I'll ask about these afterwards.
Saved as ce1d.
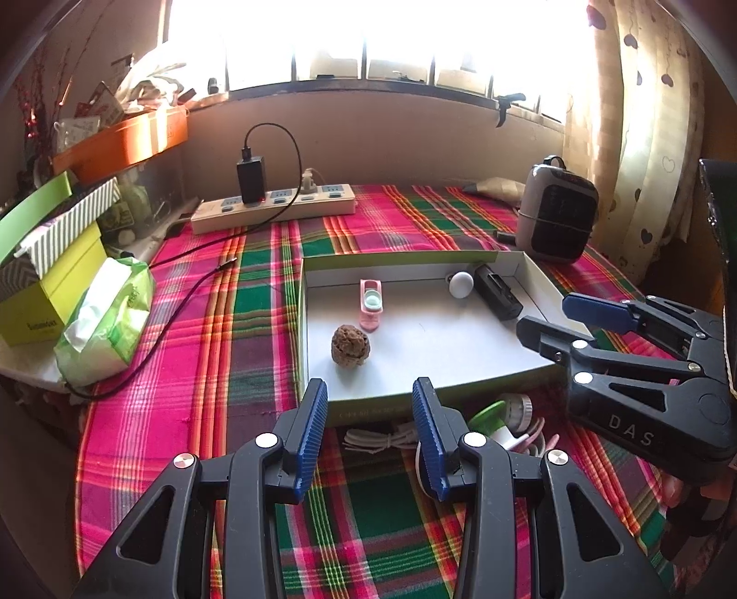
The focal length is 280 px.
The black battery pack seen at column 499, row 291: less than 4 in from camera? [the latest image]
No.
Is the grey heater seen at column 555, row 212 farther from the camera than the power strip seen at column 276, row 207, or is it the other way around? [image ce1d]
The power strip.
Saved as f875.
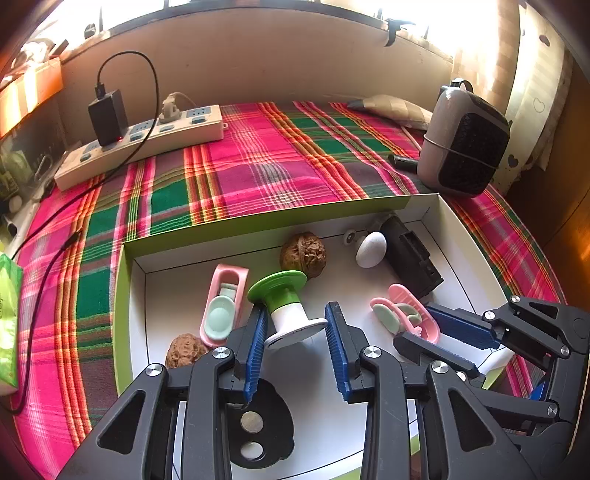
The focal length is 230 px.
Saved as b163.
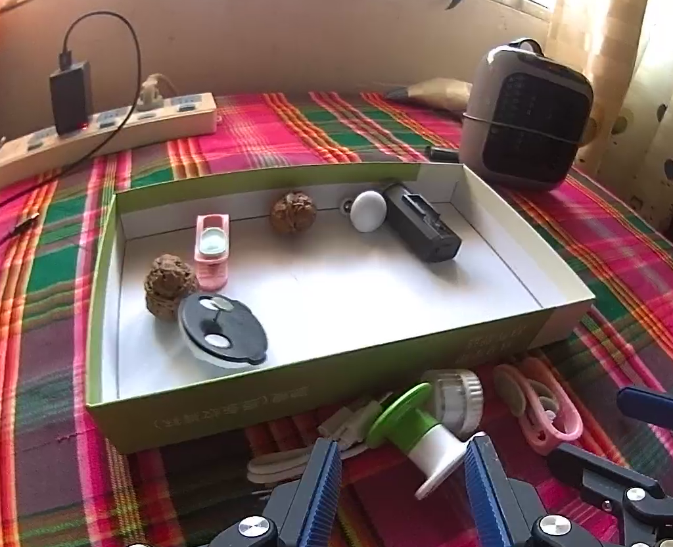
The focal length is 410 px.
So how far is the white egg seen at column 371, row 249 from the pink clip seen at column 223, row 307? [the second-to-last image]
3.7 in.
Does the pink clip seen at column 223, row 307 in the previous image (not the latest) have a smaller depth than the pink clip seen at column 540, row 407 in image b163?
Yes.
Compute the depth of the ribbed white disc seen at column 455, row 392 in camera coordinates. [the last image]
5.6 in.
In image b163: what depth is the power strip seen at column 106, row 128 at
12.9 in.
